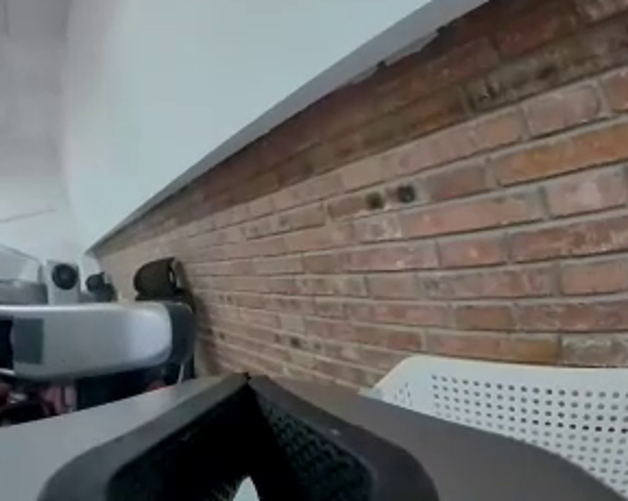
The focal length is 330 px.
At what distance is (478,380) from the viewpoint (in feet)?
1.404

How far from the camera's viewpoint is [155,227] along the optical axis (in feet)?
5.350

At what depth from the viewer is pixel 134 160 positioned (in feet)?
3.960

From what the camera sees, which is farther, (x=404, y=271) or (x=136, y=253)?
(x=136, y=253)

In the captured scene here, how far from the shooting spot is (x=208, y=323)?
1442mm

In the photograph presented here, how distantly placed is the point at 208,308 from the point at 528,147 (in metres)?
1.298

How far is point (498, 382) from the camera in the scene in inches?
16.08

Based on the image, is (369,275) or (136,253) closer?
(369,275)

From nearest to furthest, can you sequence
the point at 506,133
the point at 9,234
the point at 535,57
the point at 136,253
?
the point at 535,57
the point at 506,133
the point at 136,253
the point at 9,234

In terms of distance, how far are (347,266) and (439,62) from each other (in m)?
0.459

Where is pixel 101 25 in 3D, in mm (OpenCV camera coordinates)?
(-978, -1080, 1137)

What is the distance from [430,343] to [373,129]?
0.434 meters

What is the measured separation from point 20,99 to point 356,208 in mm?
3646

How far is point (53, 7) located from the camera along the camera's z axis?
147.9 centimetres

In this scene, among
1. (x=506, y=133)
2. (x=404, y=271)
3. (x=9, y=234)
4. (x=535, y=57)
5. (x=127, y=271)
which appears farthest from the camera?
(x=9, y=234)

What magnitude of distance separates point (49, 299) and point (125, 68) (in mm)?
1288

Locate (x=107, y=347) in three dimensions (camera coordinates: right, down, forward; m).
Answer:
(-0.076, 0.039, 0.107)

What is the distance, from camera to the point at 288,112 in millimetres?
637

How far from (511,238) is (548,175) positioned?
0.366ft

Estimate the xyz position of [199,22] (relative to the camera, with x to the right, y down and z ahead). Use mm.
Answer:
(-255, -545, 641)

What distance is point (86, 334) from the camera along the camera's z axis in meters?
0.107

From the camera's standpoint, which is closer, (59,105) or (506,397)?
(506,397)

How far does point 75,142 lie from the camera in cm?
220.2
